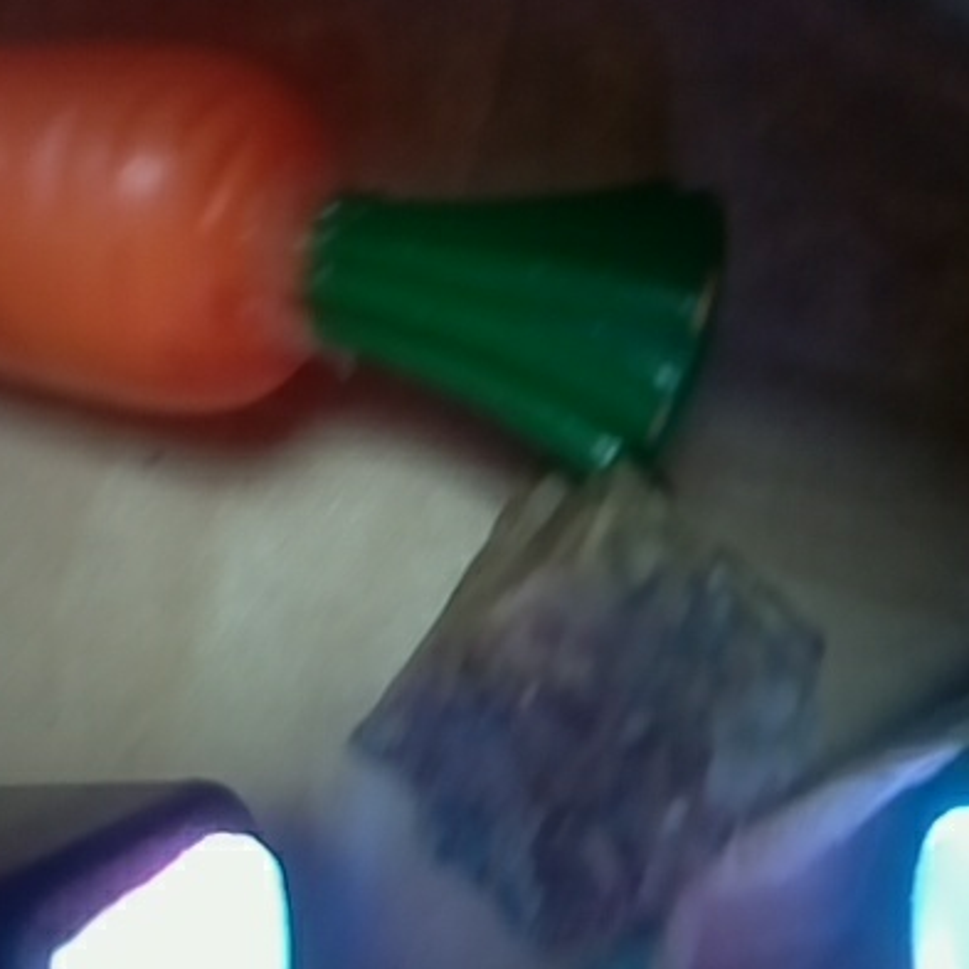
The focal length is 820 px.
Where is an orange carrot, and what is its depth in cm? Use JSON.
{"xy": [75, 220], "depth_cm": 5.9}
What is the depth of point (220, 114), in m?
0.059
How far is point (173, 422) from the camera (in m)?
0.080
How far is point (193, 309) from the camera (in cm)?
6.0
